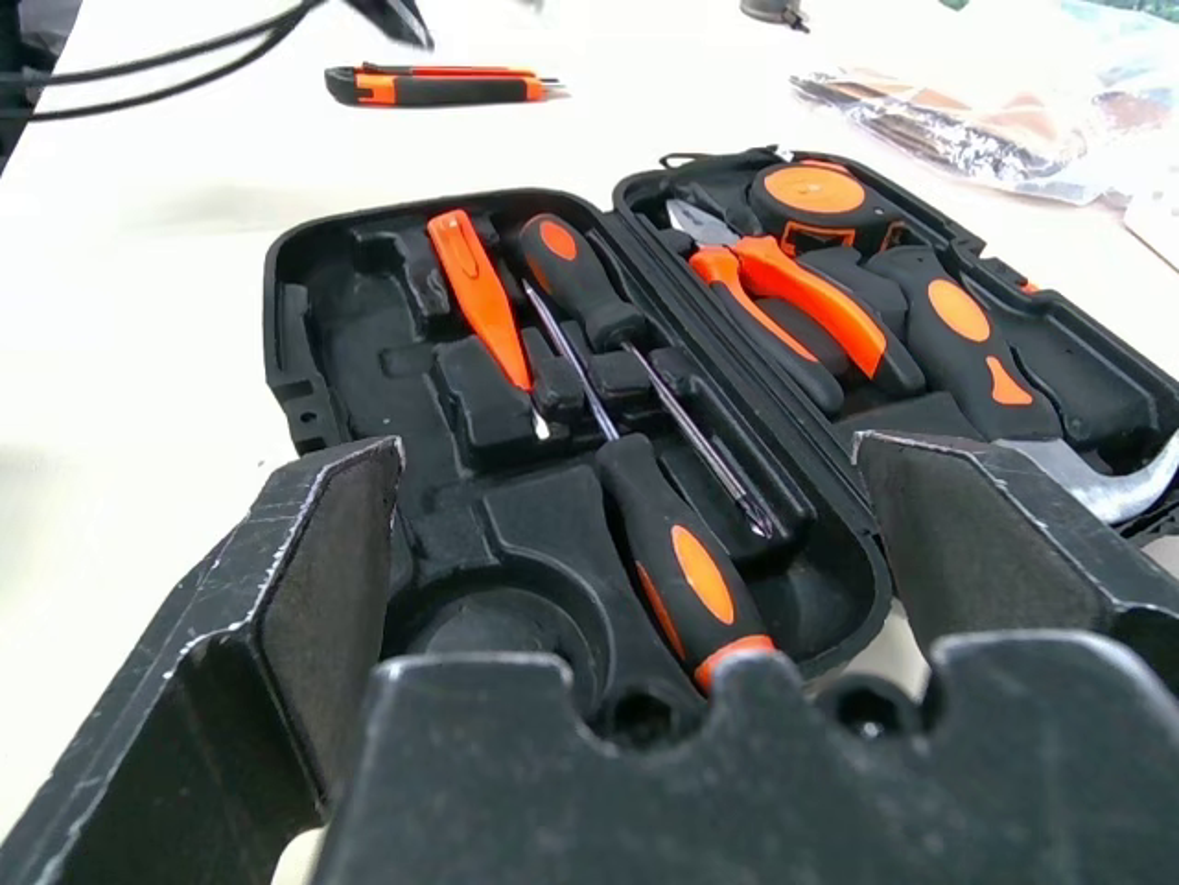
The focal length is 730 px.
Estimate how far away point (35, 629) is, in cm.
19.0
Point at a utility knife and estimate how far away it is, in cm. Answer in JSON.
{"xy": [439, 83], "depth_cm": 45.7}
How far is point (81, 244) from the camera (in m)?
0.32
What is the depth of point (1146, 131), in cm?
41.1
